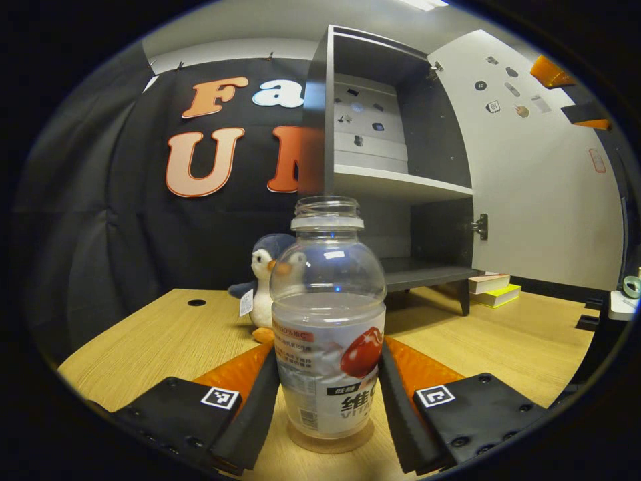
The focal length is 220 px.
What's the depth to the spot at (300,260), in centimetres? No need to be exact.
Looks like 10 cm.
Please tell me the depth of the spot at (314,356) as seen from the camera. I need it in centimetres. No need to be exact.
Its depth is about 9 cm.
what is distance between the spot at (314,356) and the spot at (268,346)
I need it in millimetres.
53 mm
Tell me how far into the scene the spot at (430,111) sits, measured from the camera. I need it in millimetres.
That's 495 mm.
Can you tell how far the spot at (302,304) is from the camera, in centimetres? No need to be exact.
About 10 cm from the camera.
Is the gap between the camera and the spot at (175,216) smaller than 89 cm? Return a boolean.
true
